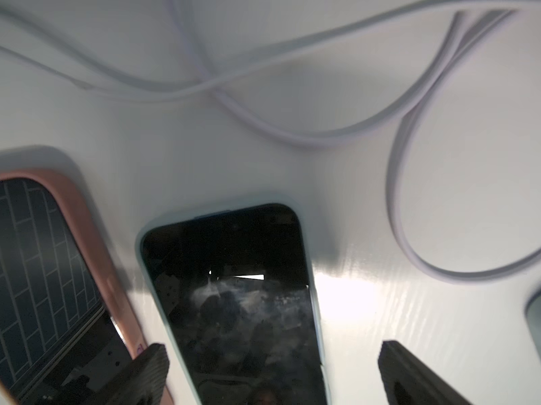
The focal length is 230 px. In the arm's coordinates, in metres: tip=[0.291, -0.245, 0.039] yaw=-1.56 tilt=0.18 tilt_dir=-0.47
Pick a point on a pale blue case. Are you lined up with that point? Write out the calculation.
Pale blue case: pixel (230, 297)
Where the gripper would land: (273, 311)
Offset right in the picture ≈ -0.020 m
Offset up in the picture ≈ 0.008 m
Picture right, in the arm's axes = (cos(yaw), sin(yaw)) = (cos(-1.56), sin(-1.56)) = (0.011, -1.000)
Picture up, in the arm's axes = (-sin(yaw), cos(yaw)) = (1.000, 0.011)
Move = offset right * picture right + offset up * picture up = -0.020 * (0.011, -1.000) + 0.008 * (1.000, 0.011) = (0.008, 0.020) m
New position = tip + move = (0.291, -0.245) + (0.008, 0.020) = (0.299, -0.225) m
Length of the move = sqrt(0.008^2 + 0.020^2) = 0.022 m
Lined up (within 0.02 m)? 0.022 >= 0.02, so no
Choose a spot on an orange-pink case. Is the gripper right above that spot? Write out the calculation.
Orange-pink case: pixel (26, 280)
Where the gripper would land: (273, 311)
Offset right in the picture ≈ -0.103 m
Offset up in the picture ≈ 0.022 m
Picture right, in the arm's axes = (cos(yaw), sin(yaw)) = (cos(-1.56), sin(-1.56)) = (0.011, -1.000)
Picture up, in the arm's axes = (-sin(yaw), cos(yaw)) = (1.000, 0.011)
Move = offset right * picture right + offset up * picture up = -0.103 * (0.011, -1.000) + 0.022 * (1.000, 0.011) = (0.021, 0.103) m
New position = tip + move = (0.291, -0.245) + (0.021, 0.103) = (0.312, -0.142) m
Length of the move = sqrt(0.021^2 + 0.103^2) = 0.105 m
Lined up (within 0.02 m)? 0.105 >= 0.02, so no
